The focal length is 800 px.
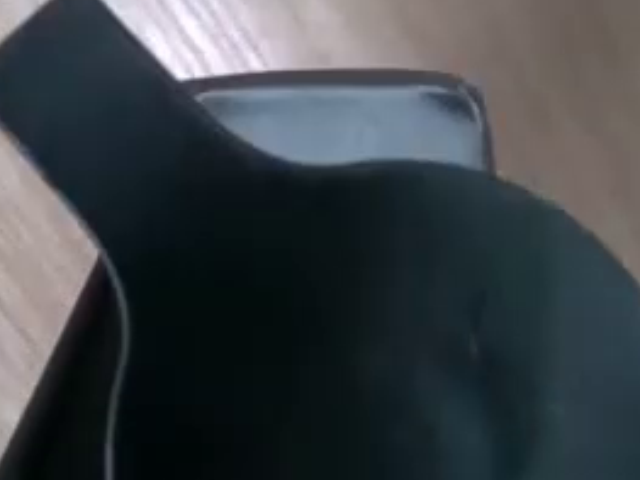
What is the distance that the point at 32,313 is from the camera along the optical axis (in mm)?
193

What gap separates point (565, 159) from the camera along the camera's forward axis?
0.256 metres

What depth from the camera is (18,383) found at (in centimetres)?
19.3

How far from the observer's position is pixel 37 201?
7.53 inches

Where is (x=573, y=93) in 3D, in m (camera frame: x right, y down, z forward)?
(0.075, -0.043, 0.254)

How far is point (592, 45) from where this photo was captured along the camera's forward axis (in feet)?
0.838

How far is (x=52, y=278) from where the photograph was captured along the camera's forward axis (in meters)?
0.194

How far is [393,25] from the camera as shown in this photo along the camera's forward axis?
22.7 cm

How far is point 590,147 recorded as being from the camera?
0.852 ft

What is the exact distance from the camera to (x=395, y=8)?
226mm

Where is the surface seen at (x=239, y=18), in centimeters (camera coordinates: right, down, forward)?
(-2.1, -5.7, 20.8)

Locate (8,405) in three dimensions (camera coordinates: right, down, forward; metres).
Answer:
(-0.080, 0.042, 0.193)
